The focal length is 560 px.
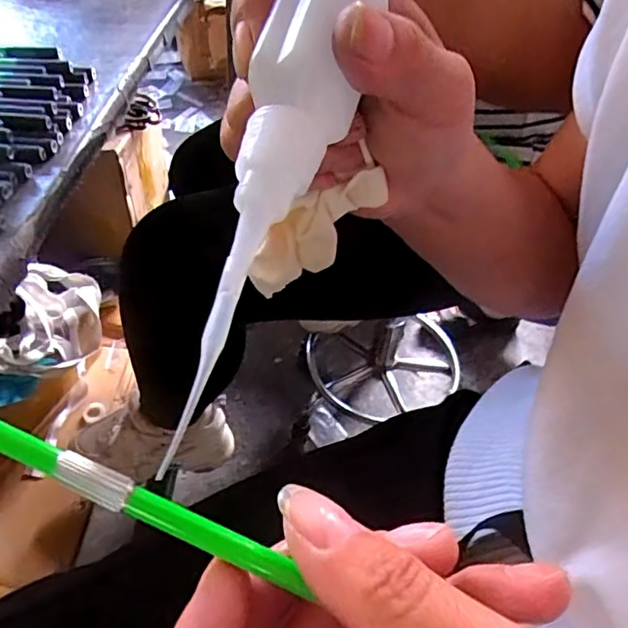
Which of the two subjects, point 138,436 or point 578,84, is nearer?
point 578,84

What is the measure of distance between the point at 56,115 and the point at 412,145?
0.825ft

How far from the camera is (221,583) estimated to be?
128mm

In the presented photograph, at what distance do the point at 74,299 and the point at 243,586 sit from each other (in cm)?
85.6

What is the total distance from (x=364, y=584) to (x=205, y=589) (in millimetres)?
35

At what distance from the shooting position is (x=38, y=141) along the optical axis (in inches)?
12.67

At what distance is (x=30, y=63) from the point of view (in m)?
0.37

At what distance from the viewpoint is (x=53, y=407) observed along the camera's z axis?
0.93 metres

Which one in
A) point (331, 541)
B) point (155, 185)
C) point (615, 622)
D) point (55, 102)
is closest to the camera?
point (331, 541)

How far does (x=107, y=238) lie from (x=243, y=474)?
1.735ft

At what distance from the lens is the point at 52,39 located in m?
0.44

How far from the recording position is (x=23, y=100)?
0.34 meters

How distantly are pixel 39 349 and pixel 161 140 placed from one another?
106.3 cm

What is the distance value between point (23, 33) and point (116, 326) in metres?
0.69

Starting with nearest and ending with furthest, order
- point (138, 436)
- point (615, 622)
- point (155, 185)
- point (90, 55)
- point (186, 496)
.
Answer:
point (615, 622), point (90, 55), point (138, 436), point (186, 496), point (155, 185)

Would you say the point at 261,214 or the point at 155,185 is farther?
the point at 155,185

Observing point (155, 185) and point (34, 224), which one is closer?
point (34, 224)

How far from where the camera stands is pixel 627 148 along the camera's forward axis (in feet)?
0.83

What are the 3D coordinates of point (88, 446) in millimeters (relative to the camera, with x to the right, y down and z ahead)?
(-319, 186, 794)

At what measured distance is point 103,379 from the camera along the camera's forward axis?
3.256 ft

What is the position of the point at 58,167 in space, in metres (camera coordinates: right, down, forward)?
(-0.151, -0.086, 0.317)

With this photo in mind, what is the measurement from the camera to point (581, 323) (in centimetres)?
26.1

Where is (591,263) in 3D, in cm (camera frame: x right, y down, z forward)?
(12.0, -2.3, 25.3)
